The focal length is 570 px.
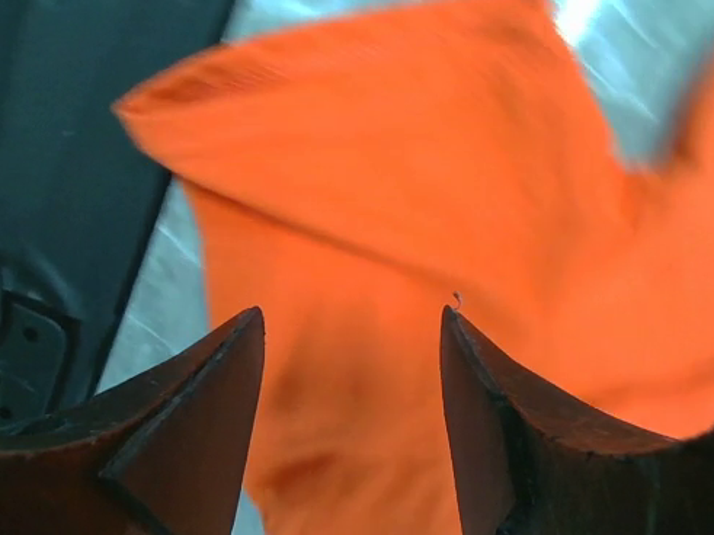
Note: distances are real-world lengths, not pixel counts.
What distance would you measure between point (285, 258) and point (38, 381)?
12.0cm

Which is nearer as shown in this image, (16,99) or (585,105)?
(585,105)

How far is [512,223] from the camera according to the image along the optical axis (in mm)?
206

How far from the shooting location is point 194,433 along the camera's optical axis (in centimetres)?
9.4

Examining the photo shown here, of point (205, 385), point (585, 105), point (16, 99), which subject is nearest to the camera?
point (205, 385)

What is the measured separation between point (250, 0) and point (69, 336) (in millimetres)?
152

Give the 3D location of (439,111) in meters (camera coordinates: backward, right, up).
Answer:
(-0.199, 0.029, 0.055)

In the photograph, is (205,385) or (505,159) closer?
(205,385)

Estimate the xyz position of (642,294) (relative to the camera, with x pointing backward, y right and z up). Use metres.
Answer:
(-0.211, 0.107, -0.010)

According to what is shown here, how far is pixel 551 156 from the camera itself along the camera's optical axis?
0.195 m

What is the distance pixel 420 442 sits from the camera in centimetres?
23.5

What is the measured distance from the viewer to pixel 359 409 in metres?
0.232

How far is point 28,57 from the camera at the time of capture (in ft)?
0.681

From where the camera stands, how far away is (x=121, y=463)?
0.068 metres

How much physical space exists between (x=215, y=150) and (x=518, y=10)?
4.44 inches

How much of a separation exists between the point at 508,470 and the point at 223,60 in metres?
0.173

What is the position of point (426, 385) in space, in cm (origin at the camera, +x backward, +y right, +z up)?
(-22.9, 2.8, -4.7)

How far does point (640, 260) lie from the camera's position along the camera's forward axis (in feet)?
0.679

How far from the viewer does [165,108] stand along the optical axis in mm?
193

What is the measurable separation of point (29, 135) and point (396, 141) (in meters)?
0.139

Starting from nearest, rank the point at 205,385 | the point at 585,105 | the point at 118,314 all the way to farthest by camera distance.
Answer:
the point at 205,385
the point at 585,105
the point at 118,314

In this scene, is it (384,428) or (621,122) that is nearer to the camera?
(621,122)

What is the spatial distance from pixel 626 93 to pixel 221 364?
16.9 centimetres
